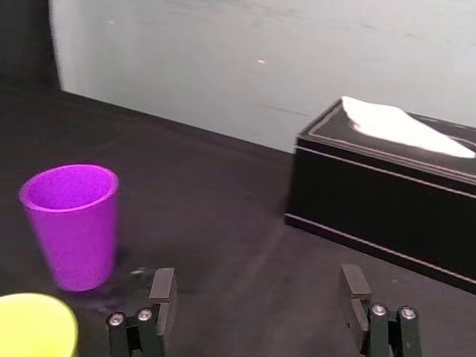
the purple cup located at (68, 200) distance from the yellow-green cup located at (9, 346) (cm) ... 14.0
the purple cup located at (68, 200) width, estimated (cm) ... 5.7
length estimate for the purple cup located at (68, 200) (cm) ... 9.3
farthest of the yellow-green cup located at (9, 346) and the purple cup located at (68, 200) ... purple cup
